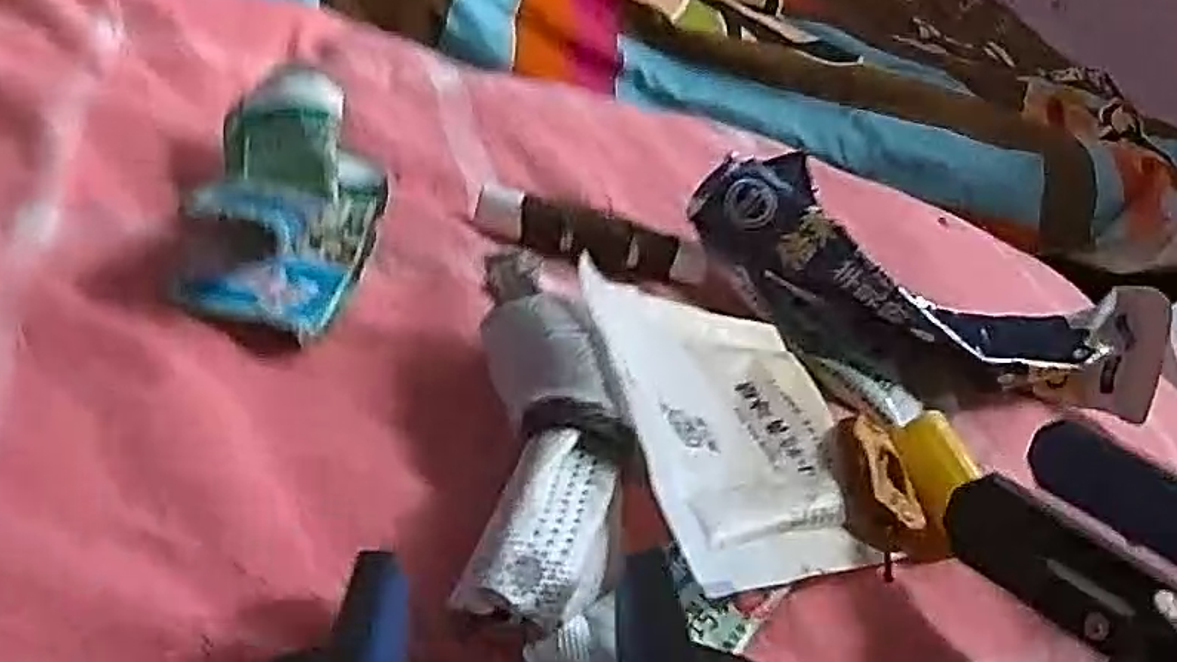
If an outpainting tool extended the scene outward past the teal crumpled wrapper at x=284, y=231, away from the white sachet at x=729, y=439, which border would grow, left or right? left
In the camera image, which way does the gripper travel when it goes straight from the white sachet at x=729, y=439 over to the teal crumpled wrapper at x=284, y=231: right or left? left
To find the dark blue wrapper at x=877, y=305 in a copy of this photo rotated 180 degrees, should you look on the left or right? left
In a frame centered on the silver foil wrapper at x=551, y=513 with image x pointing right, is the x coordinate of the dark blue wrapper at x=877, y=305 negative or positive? positive
